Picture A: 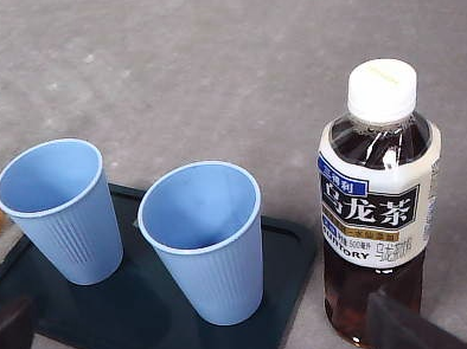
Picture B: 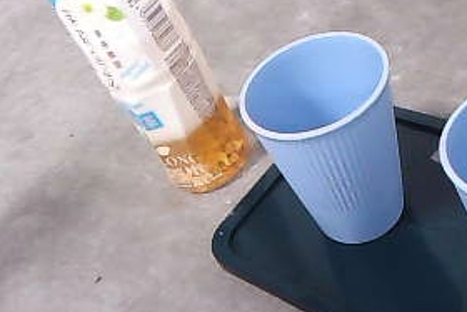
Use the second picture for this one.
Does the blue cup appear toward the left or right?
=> right
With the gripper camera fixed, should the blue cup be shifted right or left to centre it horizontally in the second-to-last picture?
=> right
